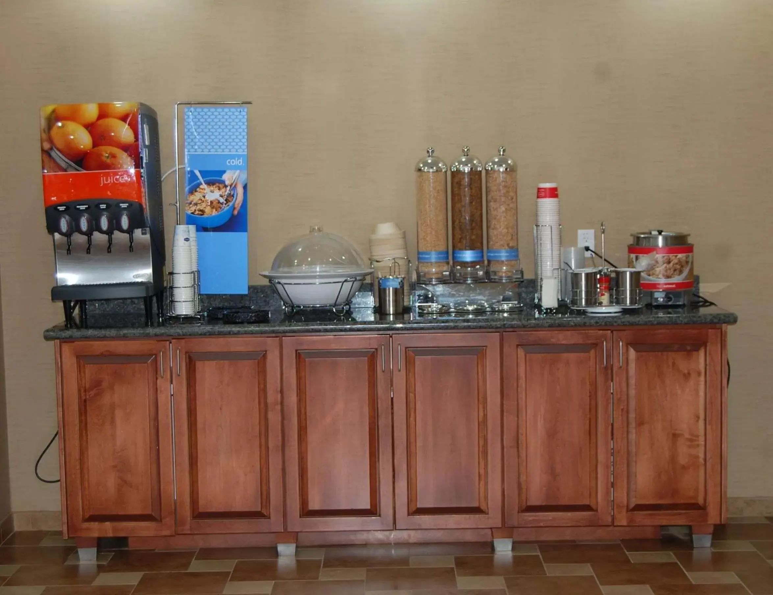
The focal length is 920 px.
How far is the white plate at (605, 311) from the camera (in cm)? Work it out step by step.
Endpoints: (584, 311), (623, 310)
True span ≈ 14.5 cm
Span in pixels = √((623 − 584)² + (311 − 310)²) = 39 px
Distance = focal length × true span ÷ span in pixels = 920 × 14.5 ÷ 39 = 342.1 cm
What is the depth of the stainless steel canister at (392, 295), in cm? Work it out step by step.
Endpoints: (391, 276), (391, 315)
True span ≈ 14.8 cm
Span in pixels = 315 − 276 = 39 px
Distance = focal length × true span ÷ span in pixels = 920 × 14.8 ÷ 39 = 349.1 cm
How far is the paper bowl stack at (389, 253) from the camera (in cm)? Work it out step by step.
Endpoints: (385, 222), (390, 275)
True span ≈ 21.6 cm
Span in pixels = √((390 − 385)² + (275 − 222)²) = 53 px
Distance = focal length × true span ÷ span in pixels = 920 × 21.6 ÷ 53 = 374.9 cm
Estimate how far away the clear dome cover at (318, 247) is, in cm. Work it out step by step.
Endpoints: (270, 268), (367, 266)
True span ≈ 38.9 cm
Span in pixels = √((367 − 270)² + (268 − 266)²) = 97 px
Distance = focal length × true span ÷ span in pixels = 920 × 38.9 ÷ 97 = 368.9 cm
